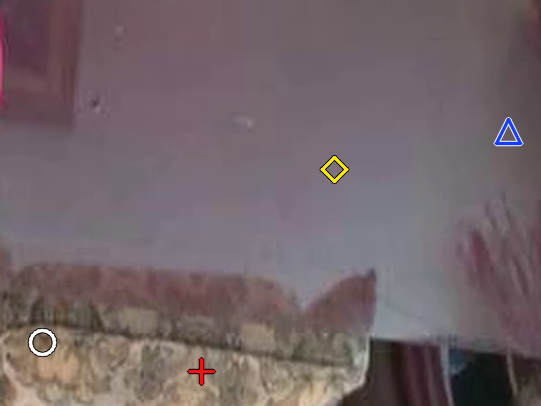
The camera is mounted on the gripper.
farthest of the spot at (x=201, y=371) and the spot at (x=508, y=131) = the spot at (x=201, y=371)
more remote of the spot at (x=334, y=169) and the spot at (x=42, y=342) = the spot at (x=42, y=342)
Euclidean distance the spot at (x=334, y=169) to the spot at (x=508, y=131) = 96 millimetres
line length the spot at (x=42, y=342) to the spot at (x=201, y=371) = 224 millimetres
